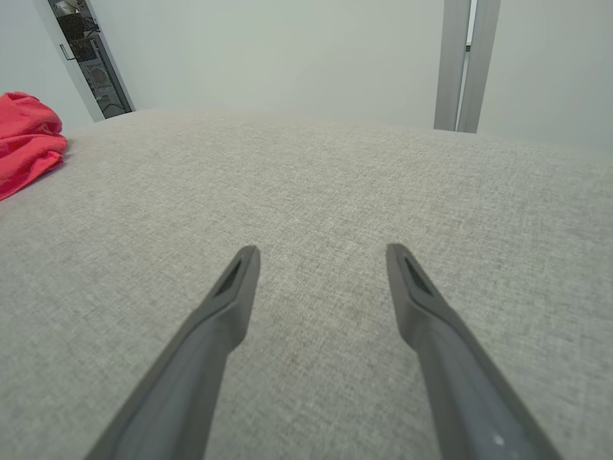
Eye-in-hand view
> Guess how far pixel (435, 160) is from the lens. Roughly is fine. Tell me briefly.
19 cm from the camera.
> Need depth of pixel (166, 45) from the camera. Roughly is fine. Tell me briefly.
84 cm, roughly.
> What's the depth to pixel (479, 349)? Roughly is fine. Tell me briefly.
7 cm or so.
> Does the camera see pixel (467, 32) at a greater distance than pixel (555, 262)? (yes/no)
yes
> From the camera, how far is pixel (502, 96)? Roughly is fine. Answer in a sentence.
The depth is 48 cm.
